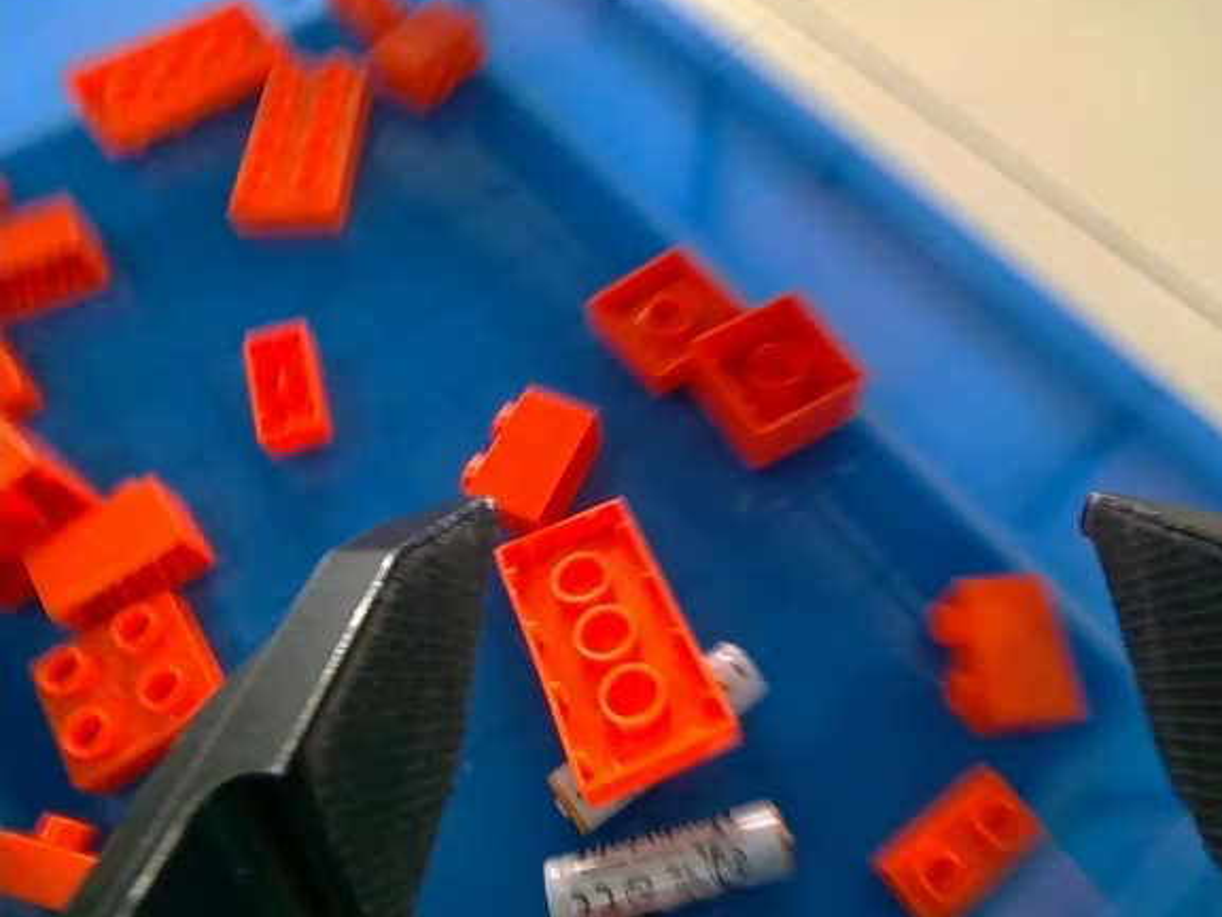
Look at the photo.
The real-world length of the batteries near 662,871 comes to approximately 47 mm.
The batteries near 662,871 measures 13 mm across.
